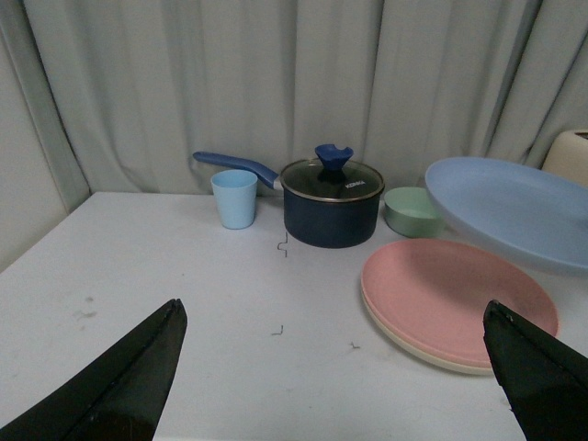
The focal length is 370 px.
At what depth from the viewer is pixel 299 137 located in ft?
2.087

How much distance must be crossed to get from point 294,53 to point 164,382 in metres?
0.567

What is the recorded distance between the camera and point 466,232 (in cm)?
36.8

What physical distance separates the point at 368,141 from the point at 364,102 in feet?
0.226

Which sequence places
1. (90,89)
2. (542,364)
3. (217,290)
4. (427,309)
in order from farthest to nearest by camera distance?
(90,89)
(217,290)
(427,309)
(542,364)

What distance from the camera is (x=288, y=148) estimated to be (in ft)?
2.146

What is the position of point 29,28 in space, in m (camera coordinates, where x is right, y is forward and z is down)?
(-0.403, 0.555, -0.302)

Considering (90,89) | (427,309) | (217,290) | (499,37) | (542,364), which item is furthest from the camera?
(90,89)

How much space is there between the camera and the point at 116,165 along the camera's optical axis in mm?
686

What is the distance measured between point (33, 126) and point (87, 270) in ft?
0.834

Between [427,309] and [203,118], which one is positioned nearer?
[427,309]

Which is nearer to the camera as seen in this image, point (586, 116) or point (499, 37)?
point (499, 37)

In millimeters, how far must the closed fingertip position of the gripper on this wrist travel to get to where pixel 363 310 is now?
375

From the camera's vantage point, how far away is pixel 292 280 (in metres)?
0.509

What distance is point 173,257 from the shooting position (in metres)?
0.555

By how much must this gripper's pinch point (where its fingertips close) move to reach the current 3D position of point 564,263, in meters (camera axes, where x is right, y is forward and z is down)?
(0.226, 0.213, 0.011)

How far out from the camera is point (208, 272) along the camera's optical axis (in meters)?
0.526

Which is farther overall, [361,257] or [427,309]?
[361,257]

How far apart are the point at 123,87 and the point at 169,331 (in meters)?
0.626

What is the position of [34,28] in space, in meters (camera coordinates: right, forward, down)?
(-0.391, 0.549, -0.297)

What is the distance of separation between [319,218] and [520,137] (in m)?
0.391

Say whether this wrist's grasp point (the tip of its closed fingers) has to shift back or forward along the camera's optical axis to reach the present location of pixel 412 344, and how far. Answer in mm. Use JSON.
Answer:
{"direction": "forward", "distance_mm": 281}

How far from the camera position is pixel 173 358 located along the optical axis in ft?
0.303

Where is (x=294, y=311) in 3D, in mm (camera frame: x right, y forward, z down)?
(1, 455, 107)

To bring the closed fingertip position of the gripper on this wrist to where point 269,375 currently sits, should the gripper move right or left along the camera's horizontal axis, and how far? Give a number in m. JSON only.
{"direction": "left", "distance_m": 0.034}

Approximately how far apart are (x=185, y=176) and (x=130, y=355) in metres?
0.653

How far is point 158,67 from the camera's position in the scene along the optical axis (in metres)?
0.571
